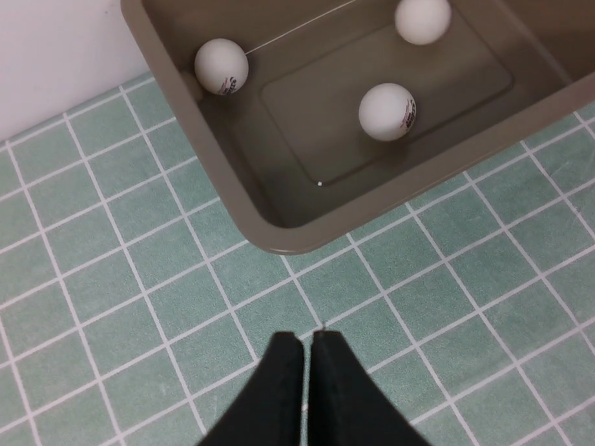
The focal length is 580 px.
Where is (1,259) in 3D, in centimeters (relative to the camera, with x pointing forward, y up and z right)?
(41.4, -2.6, -21.0)

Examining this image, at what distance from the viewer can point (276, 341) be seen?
10.8 centimetres

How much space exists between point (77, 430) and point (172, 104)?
213 mm

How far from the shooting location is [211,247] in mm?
409

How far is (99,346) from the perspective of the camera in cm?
38.6

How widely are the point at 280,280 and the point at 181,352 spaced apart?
81 mm

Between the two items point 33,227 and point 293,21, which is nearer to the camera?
point 33,227

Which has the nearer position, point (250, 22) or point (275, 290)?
point (275, 290)

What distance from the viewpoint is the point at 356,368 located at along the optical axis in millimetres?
97

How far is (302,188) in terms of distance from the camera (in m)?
0.421

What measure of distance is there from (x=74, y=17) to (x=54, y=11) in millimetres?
14

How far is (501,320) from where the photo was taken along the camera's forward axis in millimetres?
380

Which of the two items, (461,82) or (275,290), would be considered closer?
(275,290)

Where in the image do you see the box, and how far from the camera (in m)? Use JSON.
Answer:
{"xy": [239, 202], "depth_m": 0.323}

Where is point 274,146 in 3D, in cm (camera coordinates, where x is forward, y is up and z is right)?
(43.6, 5.7, -1.7)

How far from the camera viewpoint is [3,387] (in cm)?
37.9

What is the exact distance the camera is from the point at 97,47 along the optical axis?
42.5 cm

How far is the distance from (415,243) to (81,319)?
23.3 cm
